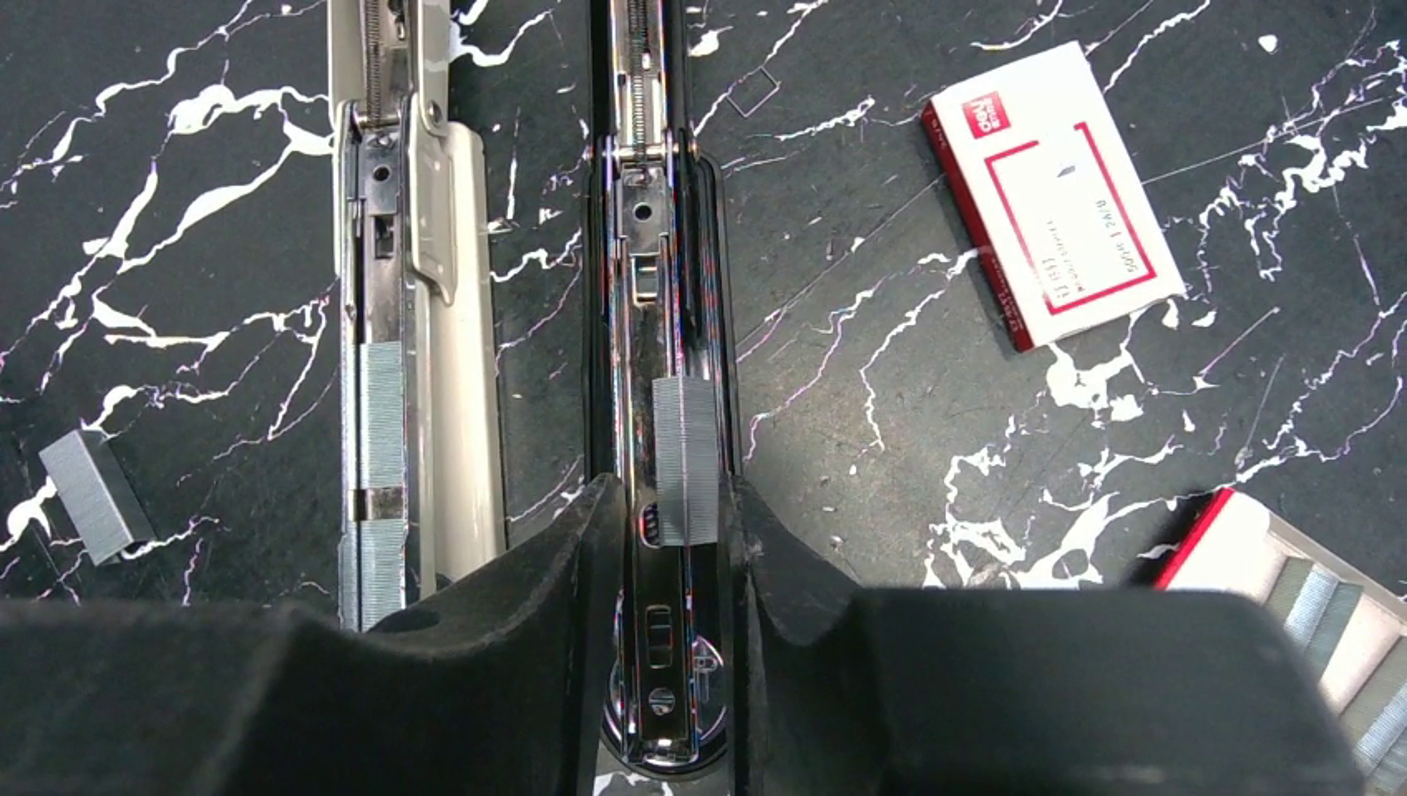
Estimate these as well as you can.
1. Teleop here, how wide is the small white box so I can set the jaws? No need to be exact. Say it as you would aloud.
Forty-one millimetres
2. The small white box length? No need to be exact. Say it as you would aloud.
Sixty-eight millimetres
